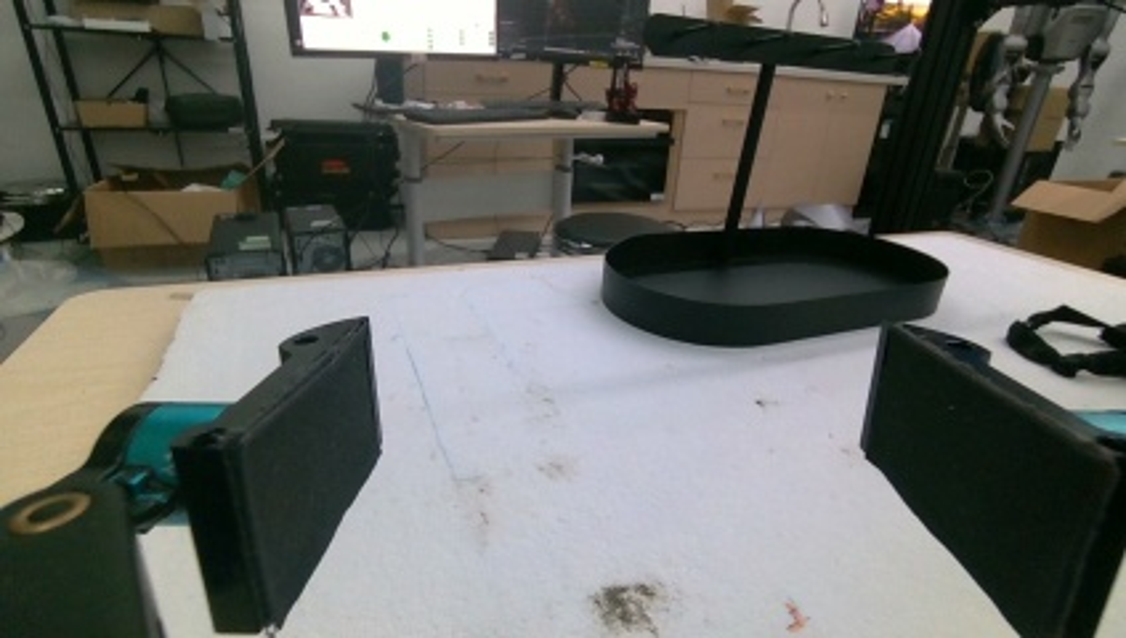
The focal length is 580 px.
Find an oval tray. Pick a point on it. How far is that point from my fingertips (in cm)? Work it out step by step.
Where the fingertips would meet: at (612, 357), depth ≈ 11.4 cm
Oval tray: at (808, 283), depth ≈ 49.7 cm
Ahead = object depth - fingertip depth = 49.7 - 11.4 = 38.3 cm
Right of the fingertips ≈ 20.2 cm
Down from the fingertips ≈ -3.9 cm
Distance = sqrt(ahead^2 + right^2 + down^2) = sqrt(38.3^2 + 20.2^2 + (-3.9)^2) = 43.5 cm
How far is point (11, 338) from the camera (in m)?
1.68
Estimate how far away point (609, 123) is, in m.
1.72
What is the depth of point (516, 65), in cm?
250.5
